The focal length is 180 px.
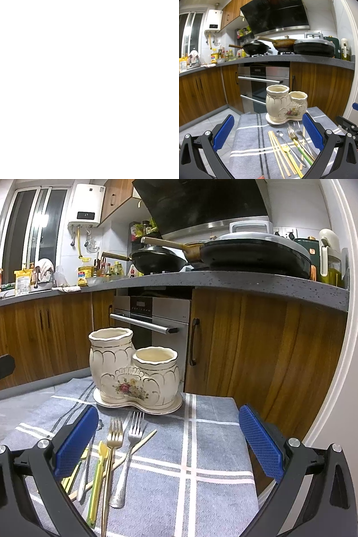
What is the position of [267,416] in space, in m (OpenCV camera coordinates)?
(0.234, 0.150, 0.398)

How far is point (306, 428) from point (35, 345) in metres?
1.57

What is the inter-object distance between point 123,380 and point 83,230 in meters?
1.94

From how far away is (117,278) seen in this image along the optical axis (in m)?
1.39

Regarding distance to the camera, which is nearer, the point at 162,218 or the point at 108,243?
the point at 162,218

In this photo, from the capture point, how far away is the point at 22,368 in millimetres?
950

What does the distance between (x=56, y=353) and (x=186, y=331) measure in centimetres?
114.7

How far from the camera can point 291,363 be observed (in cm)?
33.3

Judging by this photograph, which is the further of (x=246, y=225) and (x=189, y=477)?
(x=246, y=225)

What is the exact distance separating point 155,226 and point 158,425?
149.5 cm

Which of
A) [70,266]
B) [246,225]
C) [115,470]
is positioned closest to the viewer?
[115,470]

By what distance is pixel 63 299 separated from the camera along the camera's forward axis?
1.05 meters

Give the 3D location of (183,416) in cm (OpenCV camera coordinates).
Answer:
(1.1, 11.4, 33.0)

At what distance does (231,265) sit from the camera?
362 millimetres

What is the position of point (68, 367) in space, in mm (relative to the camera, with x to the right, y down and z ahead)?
(-915, 79, 1252)

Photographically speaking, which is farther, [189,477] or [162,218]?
[162,218]

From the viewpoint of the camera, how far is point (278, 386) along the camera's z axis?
366mm

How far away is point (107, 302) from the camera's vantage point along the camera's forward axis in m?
0.98

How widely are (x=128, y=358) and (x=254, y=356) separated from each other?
0.29 m

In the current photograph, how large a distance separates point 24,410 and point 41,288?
3.647ft

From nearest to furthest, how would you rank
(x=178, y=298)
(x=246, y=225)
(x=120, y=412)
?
(x=120, y=412)
(x=246, y=225)
(x=178, y=298)

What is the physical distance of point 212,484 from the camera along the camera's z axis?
18.9 centimetres

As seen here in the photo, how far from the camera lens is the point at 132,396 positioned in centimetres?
31.3
